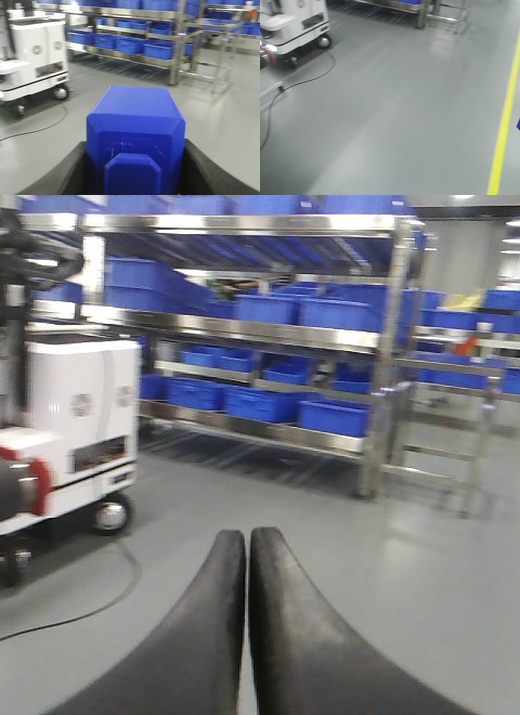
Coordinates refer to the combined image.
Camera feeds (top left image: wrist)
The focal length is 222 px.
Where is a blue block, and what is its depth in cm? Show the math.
Location: (135, 135)
Edge pixels: (86, 145), (184, 149)
Size in the image = sqrt((184 - 86)**2 + (149 - 145)**2) = 98 px
True size ~ 4.8 cm
Depth = focal length * true size / size in the image = 222 * 4.8 / 98 = 10.9 cm
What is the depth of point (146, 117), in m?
0.111
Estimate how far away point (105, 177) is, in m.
0.100
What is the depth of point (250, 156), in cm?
169.6
